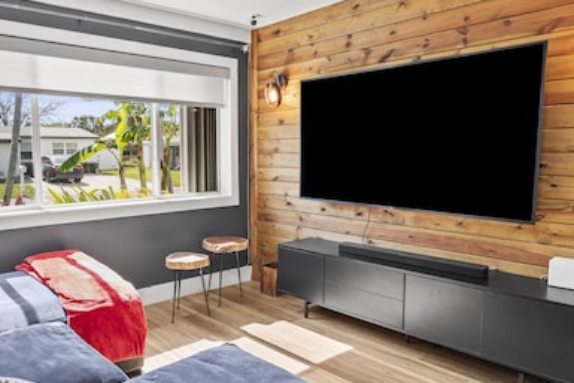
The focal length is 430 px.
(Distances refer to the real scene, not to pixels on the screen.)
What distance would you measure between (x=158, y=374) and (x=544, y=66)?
2303mm

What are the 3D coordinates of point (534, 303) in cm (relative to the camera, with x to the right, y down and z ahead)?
(118, 53, 237)

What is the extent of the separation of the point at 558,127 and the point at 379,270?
130cm

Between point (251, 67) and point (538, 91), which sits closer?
point (538, 91)

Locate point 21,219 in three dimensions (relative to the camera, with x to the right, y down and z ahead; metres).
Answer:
(-1.86, 0.20, 2.80)

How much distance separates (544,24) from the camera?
2.52 metres

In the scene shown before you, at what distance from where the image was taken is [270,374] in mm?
1574

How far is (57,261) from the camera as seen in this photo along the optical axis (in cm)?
265

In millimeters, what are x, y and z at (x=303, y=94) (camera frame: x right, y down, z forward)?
(114, -777, 3360)

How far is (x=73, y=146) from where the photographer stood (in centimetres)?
327

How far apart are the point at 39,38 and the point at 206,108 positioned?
1666 millimetres

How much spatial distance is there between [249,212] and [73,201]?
5.50 ft

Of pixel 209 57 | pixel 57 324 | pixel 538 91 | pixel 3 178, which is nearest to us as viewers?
pixel 57 324

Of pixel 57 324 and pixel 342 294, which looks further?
pixel 342 294

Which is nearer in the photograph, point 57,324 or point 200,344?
point 57,324

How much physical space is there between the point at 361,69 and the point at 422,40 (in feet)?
1.49

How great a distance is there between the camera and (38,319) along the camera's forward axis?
204 centimetres

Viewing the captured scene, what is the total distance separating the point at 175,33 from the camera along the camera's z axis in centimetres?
346

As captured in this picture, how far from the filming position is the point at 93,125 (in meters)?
3.37

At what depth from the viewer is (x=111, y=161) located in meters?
3.56

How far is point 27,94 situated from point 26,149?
1.34 ft

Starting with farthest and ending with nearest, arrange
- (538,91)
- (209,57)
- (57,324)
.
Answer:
(209,57) → (538,91) → (57,324)

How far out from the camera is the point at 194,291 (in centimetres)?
387
